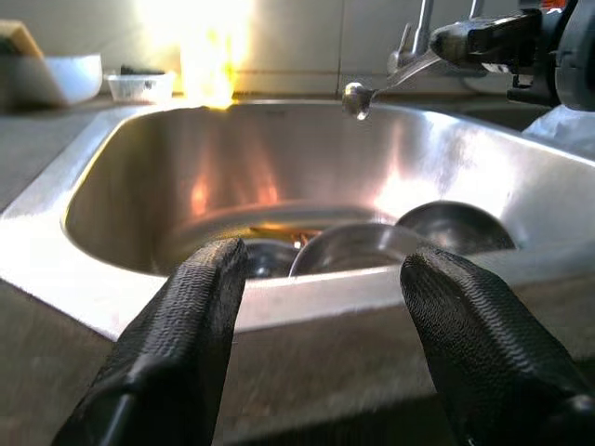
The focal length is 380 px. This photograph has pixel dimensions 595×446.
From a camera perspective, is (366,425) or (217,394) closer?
(217,394)

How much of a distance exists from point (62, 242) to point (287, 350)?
12.2cm

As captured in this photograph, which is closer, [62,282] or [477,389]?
[477,389]

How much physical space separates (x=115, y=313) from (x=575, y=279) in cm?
18.6

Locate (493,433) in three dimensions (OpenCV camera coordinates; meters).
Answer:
(0.032, 0.035, 0.062)

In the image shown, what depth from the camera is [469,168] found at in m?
0.504

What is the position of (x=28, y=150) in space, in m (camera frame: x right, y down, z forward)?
(-0.226, -0.061, 0.308)

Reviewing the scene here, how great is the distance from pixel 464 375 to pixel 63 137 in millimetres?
391

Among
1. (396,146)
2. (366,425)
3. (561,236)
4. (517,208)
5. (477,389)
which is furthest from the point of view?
(396,146)

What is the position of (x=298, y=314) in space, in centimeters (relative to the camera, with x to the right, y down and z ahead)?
(-0.1, 3.2, 13.3)

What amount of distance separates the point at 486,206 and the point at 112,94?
1.692 ft

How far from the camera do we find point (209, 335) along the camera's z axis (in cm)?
6.7

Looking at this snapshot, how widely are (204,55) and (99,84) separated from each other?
14.3 cm

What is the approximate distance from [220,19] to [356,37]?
8.74 inches

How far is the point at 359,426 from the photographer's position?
103mm

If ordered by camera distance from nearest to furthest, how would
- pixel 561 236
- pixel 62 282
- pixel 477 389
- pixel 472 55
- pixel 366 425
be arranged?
pixel 477 389, pixel 366 425, pixel 62 282, pixel 472 55, pixel 561 236

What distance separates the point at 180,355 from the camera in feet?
0.192

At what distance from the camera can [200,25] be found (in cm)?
50.7

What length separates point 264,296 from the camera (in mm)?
140

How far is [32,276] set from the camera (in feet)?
0.481

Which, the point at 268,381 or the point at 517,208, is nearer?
the point at 268,381

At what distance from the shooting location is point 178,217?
0.515 metres

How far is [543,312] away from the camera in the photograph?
0.143 meters
